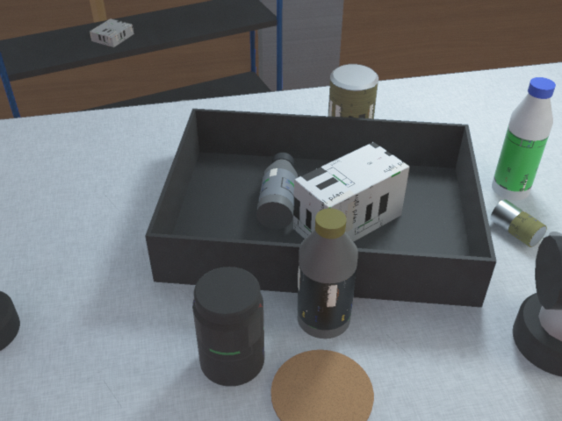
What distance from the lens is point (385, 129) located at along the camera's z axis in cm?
89.7

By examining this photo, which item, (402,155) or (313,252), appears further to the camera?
(402,155)

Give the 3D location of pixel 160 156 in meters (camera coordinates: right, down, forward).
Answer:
(-0.176, -0.079, 0.951)

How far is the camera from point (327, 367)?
674mm

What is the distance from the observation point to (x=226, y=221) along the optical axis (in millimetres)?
842

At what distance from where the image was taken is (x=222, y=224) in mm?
837

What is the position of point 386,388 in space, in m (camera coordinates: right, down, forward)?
(0.107, 0.180, 0.660)

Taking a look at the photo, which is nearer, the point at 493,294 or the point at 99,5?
the point at 493,294

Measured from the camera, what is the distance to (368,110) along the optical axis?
895mm

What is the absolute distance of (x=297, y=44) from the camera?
2332mm

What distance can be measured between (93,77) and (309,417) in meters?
2.211

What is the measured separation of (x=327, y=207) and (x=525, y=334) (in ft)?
0.818

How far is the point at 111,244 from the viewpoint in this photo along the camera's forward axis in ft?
2.670

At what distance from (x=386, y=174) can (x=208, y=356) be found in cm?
31.3

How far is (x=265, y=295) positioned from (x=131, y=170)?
304 mm

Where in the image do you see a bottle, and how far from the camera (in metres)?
(277, 193), 0.813 metres

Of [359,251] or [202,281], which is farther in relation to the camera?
[359,251]

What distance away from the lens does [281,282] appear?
0.746 meters
